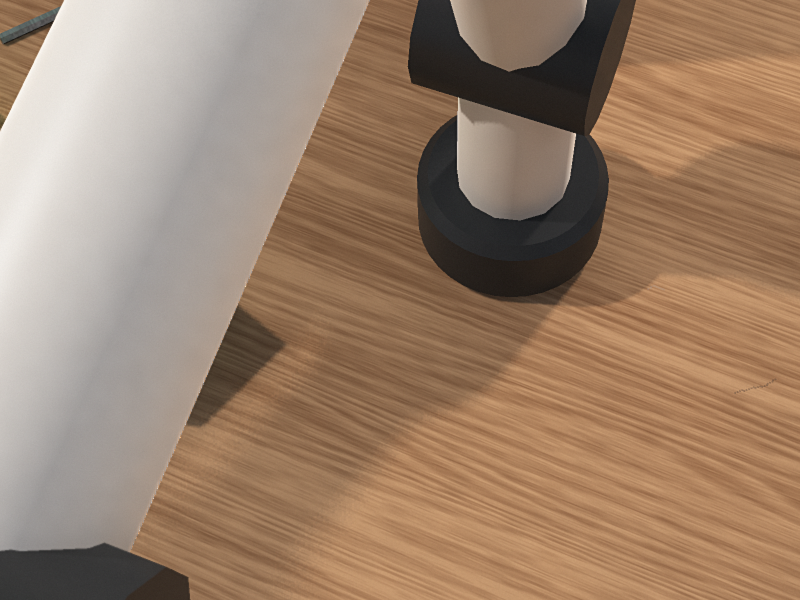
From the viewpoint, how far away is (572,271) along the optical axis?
1.809 ft

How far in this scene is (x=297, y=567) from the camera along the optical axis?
0.51m

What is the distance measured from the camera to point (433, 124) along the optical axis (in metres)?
0.60

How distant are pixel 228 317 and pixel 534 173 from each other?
306mm

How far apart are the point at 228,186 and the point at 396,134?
0.39 metres

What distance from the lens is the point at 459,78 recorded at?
18.08 inches

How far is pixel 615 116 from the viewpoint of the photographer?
59.6cm

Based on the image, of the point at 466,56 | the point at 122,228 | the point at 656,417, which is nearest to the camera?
the point at 122,228

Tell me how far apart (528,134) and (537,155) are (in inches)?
0.58

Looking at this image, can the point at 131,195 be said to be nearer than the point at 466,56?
Yes

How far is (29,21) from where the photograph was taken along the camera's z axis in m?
0.62

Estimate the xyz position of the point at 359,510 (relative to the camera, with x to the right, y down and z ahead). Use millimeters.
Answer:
(-14, 74, 518)

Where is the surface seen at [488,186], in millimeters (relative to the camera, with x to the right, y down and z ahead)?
(31, -40, 518)

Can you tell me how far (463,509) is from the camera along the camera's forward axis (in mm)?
517

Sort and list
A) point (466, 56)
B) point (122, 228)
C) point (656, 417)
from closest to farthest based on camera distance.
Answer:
point (122, 228) → point (466, 56) → point (656, 417)

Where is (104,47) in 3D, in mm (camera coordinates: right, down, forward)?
(-41, -35, 202)

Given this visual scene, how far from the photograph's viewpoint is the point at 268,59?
0.680 feet

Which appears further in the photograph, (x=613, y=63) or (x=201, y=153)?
(x=613, y=63)

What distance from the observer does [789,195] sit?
57.6cm

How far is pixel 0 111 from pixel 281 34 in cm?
42.5

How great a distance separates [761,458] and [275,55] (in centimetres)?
35.9

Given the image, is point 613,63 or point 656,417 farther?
point 656,417

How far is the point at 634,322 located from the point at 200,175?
36.9cm
